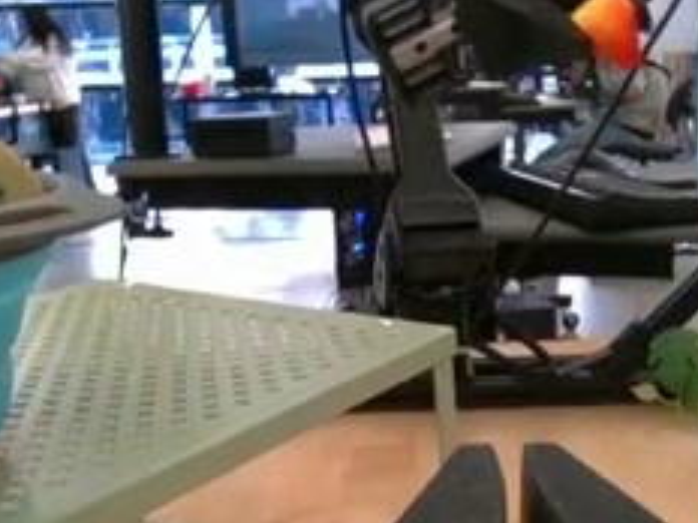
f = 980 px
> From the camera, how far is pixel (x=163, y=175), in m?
About 1.283 metres.
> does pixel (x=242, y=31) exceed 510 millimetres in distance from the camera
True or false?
True.
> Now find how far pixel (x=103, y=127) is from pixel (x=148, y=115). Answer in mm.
About 4215 millimetres.
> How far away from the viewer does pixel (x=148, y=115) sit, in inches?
About 53.4 inches.
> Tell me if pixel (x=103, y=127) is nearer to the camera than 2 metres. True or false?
False.
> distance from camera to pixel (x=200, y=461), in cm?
About 30.6 centimetres.
